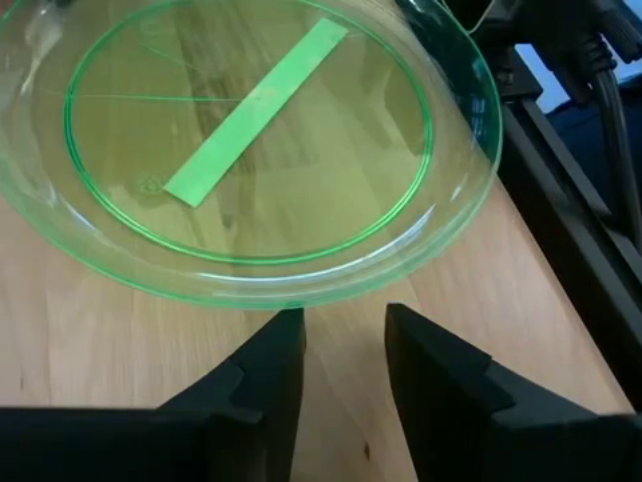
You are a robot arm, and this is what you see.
Input: In this picture, how far from the camera is the lime plate near column 245, row 147 in meters?
Output: Roughly 0.133m
Input: In this picture, how far from the camera is the spot at pixel column 68, row 332 in meters?
Output: Roughly 0.100m
Input: In this picture, how far from the camera is the spot at pixel column 202, row 118 in meters?
Output: Roughly 0.136m
Input: In this picture, how far from the camera is the spot at pixel column 92, row 62 in meters?
Output: Roughly 0.138m
Input: In this picture, how far from the camera is the spot at pixel column 130, row 67 in meters?
Output: Roughly 0.140m
